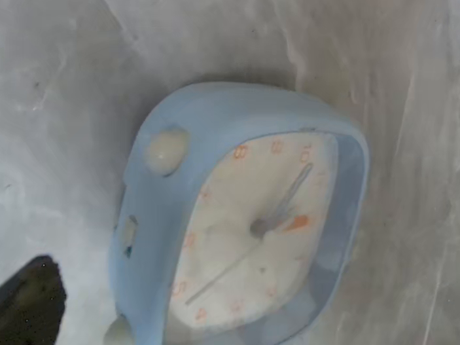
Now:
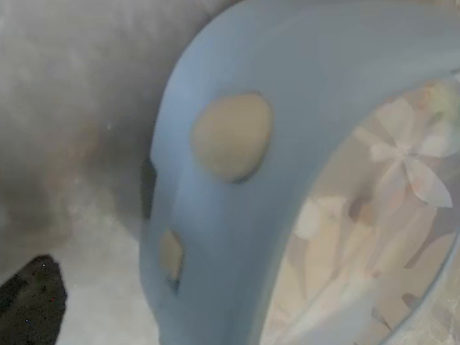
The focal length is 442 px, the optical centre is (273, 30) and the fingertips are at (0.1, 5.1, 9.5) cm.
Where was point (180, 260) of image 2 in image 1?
[134, 231]
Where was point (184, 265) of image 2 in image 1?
[136, 236]
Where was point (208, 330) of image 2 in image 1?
[145, 277]
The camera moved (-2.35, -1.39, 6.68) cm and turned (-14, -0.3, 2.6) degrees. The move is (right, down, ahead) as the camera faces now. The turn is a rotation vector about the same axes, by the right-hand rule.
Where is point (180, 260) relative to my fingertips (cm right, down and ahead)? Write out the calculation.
Same point in image 1: (134, 231)
Lens distortion: small
With the camera's turn undone = (134, 231) rotated by (14, 0.3, -2.6) degrees = (153, 117)
Parallax in y = 117 - 260 = -143 px
Pixels from centre = 117 - 30 = 87 px
Depth = (focal length * move down - pixels from centre * move ahead) / parallax = (442 * (-1.39) - 87 * 6.68) / (-143) = (-614.38 - 581.16) / (-143) = -1195.54 / (-143) = 8.4 cm
Right of the camera: about -1.8 cm
Down from the camera: about 4.1 cm
Offset = (right, down, depth) - fingertips = (-1.8, 4.1, 8.4) - (0.1, 5.1, 9.5) = (-1.9, -1.0, -1.1) cm
Would the fingertips close on that exact spot? maybe
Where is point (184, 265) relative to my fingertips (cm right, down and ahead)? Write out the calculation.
Same point in image 1: (136, 236)
Lens distortion: small
With the camera's turn undone = (136, 236) rotated by (14, 0.3, -2.6) degrees = (156, 121)
Parallax in y = 121 - 265 = -144 px
Pixels from centre = 121 - 30 = 91 px
Depth = (focal length * move down - pixels from centre * move ahead) / parallax = (442 * (-1.39) - 91 * 6.68) / (-144) = (-614.38 - 607.88) / (-144) = -1222.26 / (-144) = 8.5 cm
Right of the camera: about -1.7 cm
Down from the camera: about 4.2 cm
Offset = (right, down, depth) - fingertips = (-1.7, 4.2, 8.5) - (0.1, 5.1, 9.5) = (-1.8, -0.9, -1.0) cm
Would the fingertips close on that exact spot? maybe
